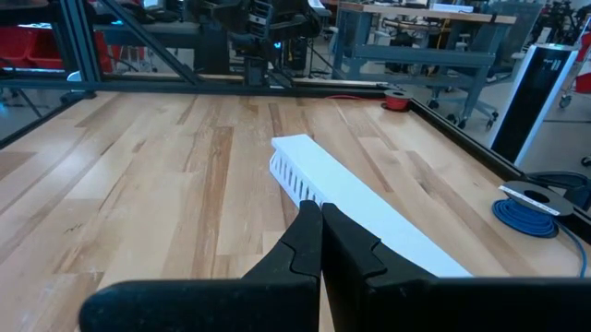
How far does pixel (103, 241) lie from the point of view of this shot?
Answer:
Relative to the camera, pixel (103, 241) sits at a depth of 284 millimeters.
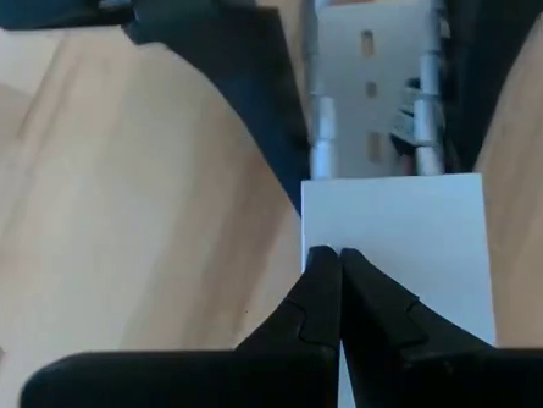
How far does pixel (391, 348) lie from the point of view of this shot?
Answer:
Relative to the camera, pixel (391, 348) sits at a depth of 60 millimeters.
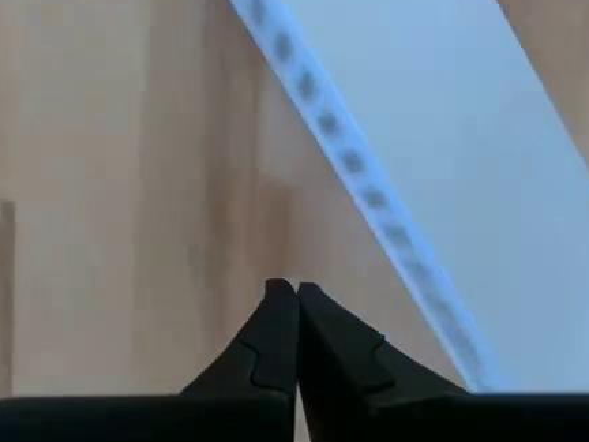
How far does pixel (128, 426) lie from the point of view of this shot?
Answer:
Relative to the camera, pixel (128, 426) sits at a depth of 33 millimeters.
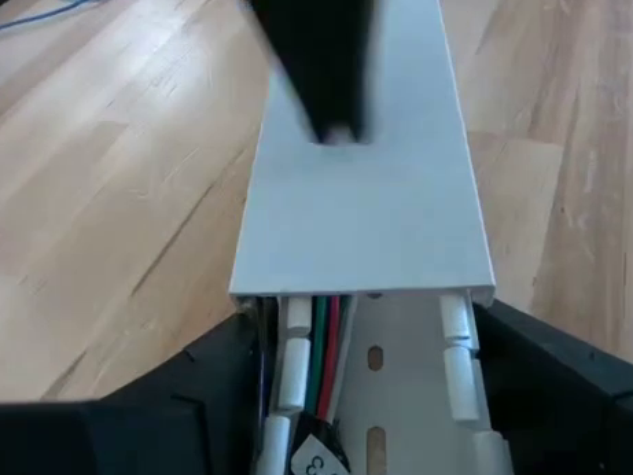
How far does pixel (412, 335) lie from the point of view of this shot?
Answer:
Relative to the camera, pixel (412, 335) sits at a depth of 127 millimeters.
